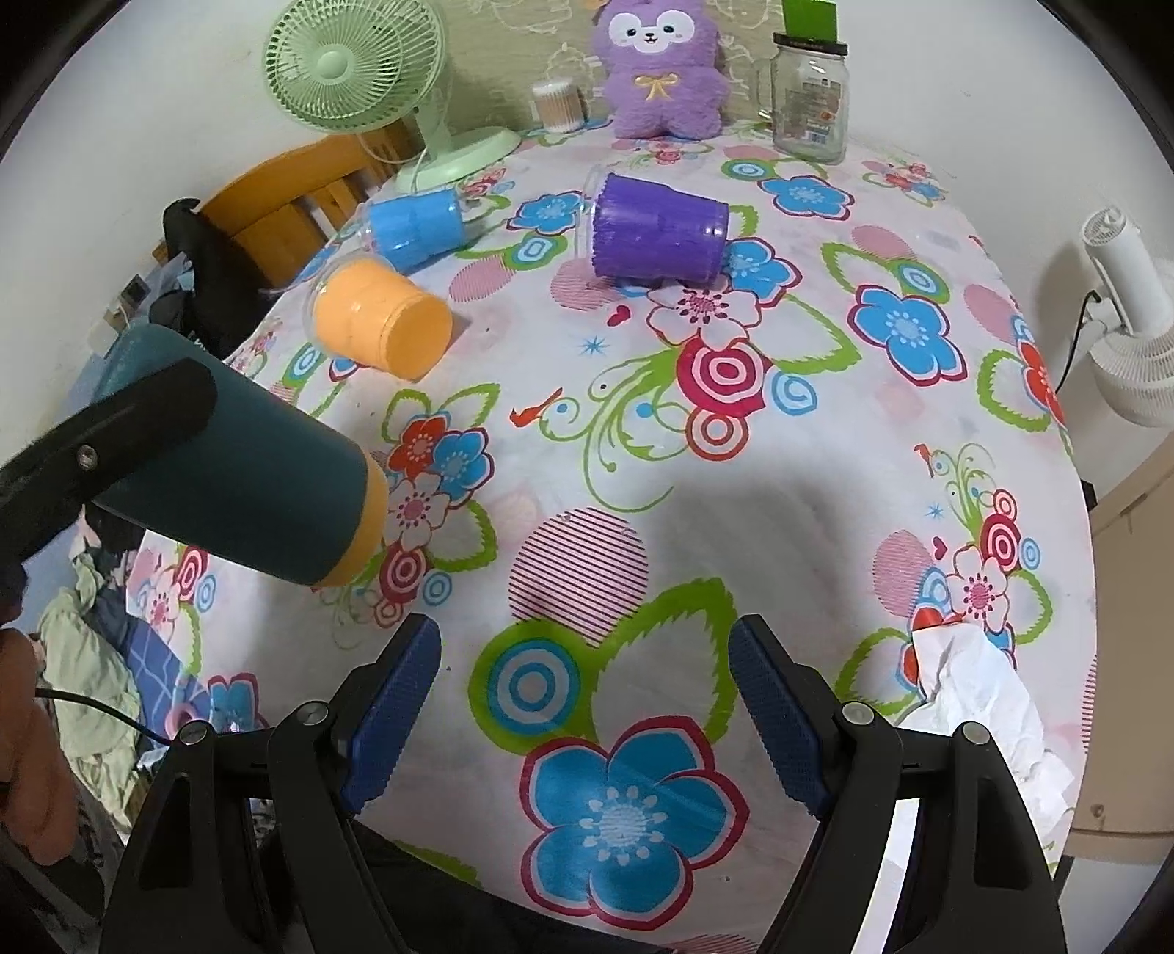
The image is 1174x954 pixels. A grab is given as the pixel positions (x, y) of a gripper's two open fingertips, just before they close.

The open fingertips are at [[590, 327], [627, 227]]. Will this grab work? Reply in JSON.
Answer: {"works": false, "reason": "finger_hits_object"}

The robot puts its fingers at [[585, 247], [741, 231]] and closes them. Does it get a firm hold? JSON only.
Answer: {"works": true}

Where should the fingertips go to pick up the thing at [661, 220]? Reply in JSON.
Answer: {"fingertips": [[587, 238], [743, 227]]}

